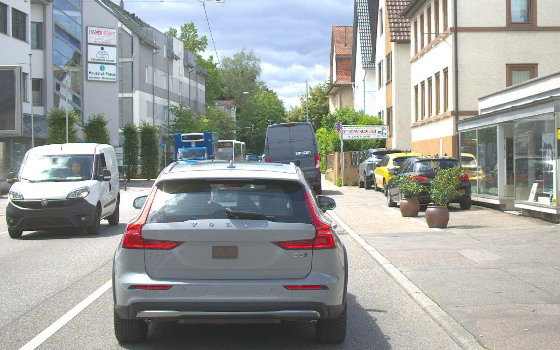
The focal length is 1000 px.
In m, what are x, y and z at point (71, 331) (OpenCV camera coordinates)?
(-1.82, 1.40, 8.82)

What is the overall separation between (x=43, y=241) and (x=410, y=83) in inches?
1344

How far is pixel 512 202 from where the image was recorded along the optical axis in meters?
24.5

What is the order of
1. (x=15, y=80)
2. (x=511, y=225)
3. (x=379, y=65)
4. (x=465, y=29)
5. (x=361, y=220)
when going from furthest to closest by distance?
(x=379, y=65) → (x=15, y=80) → (x=465, y=29) → (x=361, y=220) → (x=511, y=225)

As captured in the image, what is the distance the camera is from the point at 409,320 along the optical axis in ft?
31.2

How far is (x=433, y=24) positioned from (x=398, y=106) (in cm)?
1306

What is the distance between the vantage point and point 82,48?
5823 centimetres

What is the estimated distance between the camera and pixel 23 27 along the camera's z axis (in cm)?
5278

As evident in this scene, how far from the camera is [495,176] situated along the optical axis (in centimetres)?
2972

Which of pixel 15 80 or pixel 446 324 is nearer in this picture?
pixel 446 324

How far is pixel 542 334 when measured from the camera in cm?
845

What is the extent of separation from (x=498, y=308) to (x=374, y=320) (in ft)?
4.50

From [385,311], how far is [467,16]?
2569cm

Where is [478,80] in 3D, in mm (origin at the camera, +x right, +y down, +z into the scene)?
(6912, -3105, 34435)

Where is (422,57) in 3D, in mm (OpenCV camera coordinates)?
(6357, -5012, 44066)

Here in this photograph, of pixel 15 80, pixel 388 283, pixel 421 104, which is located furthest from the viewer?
pixel 421 104

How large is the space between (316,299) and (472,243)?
35.0 feet

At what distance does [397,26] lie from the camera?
53180 mm

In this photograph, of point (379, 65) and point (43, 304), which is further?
point (379, 65)

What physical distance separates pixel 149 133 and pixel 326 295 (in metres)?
64.4

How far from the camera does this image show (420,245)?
672 inches

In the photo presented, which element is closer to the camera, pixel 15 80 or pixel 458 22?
pixel 458 22

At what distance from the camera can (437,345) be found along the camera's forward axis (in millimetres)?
8293
